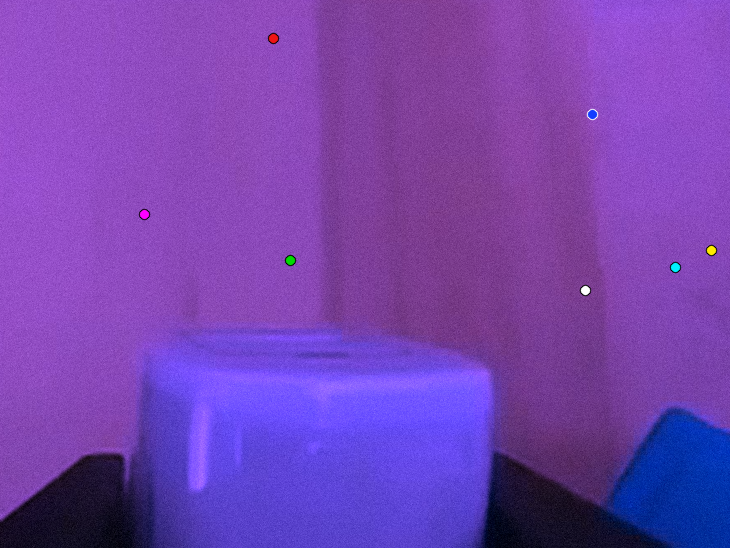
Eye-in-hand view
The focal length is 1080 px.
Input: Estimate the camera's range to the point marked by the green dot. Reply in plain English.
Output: Seen from the camera, the point marked by the green dot lies at a depth of 134 mm.
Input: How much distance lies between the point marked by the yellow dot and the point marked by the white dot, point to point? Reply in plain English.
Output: The point marked by the white dot lies at a distance from the point marked by the yellow dot of about 13 mm.
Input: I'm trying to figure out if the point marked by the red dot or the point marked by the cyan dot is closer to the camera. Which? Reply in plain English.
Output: Between the point marked by the cyan dot and the point marked by the red dot, the nearer to the camera turns out to be the point marked by the cyan dot.
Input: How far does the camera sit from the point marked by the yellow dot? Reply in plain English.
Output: The distance from the camera to the point marked by the yellow dot comes out to 120 mm.
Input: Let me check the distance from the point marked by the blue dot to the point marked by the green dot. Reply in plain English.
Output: The Euclidean distance from the point marked by the blue dot to the point marked by the green dot measures 39 mm.
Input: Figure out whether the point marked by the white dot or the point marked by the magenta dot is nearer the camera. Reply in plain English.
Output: Out of the point marked by the magenta dot and the point marked by the white dot, closest to the camera is the point marked by the white dot.
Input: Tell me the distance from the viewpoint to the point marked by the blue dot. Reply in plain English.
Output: Judging by eye, the point marked by the blue dot is 128 mm from the camera.
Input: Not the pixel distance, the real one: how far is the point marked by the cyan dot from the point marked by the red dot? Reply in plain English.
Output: The distance separating the point marked by the cyan dot and the point marked by the red dot is roughly 59 mm.
